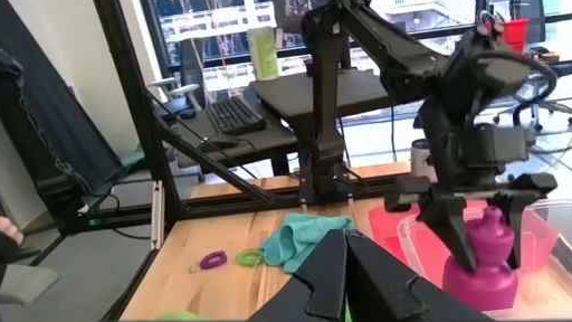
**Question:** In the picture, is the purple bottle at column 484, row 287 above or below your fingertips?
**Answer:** The purple bottle at column 484, row 287 appears below the fingertips in the picture.

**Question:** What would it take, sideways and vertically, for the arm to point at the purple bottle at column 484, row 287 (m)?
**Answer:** Shift it 0.154 meters right and 0.164 meters down.

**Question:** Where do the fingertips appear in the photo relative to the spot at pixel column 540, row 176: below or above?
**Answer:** The fingertips appear below the spot at pixel column 540, row 176 in the photo.

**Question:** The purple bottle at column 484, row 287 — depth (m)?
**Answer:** It's about 0.349 meters away.

